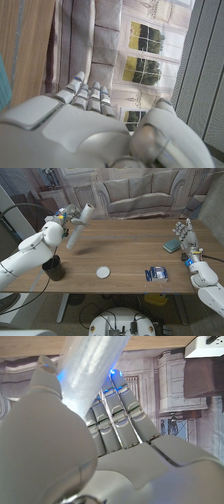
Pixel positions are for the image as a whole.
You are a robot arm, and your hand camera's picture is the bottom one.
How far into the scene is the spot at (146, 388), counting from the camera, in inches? 21.7 inches
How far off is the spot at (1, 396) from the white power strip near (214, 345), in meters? 1.090 meters
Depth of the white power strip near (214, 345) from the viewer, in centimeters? 46.3 centimeters
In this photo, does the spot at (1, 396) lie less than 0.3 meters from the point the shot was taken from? No
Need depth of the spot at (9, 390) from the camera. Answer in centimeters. 57.2 centimeters
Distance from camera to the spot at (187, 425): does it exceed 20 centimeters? Yes
